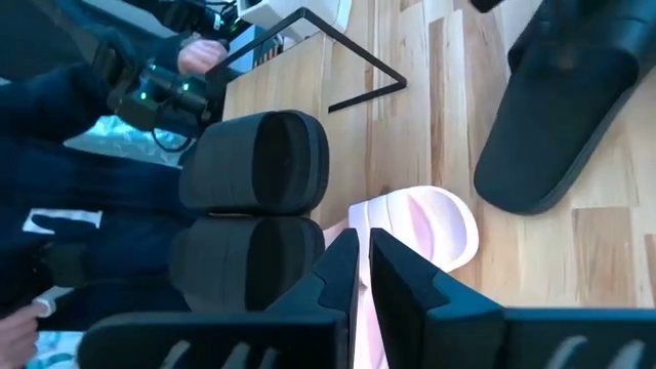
Q: Could you tell me how far apart the surface at (263, 82) and the surface at (275, 219) really are?
A: About 7.6 inches.
Q: Distance from the surface at (260, 168) to the surface at (563, 172)?
A: About 10.2 inches.
Q: In three-dimensional space, how far apart are the surface at (366, 222) and the surface at (464, 137)?
A: About 5.7 inches.
Q: Please identify which of the surface at (366, 222) and the surface at (565, 64) is nearest the camera.
A: The surface at (565, 64).
